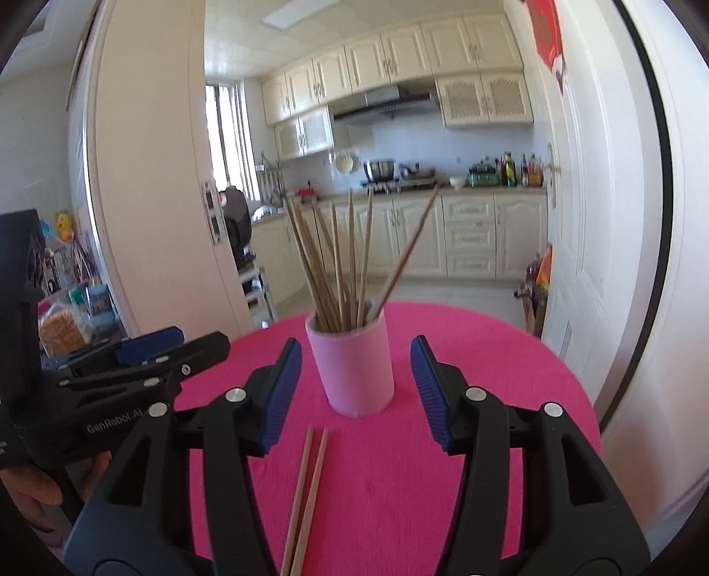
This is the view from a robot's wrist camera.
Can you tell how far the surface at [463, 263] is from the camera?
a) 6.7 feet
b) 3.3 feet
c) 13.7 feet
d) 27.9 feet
a) 6.7 feet
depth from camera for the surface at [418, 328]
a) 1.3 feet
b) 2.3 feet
a) 1.3 feet
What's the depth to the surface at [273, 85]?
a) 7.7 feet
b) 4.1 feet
a) 7.7 feet
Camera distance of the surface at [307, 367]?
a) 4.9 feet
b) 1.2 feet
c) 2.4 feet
b) 1.2 feet
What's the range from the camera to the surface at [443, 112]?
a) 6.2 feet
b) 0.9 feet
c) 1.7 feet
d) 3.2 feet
a) 6.2 feet
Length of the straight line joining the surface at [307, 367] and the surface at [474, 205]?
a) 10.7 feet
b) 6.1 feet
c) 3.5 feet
b) 6.1 feet
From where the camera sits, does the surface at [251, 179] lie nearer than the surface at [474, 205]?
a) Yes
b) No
b) No
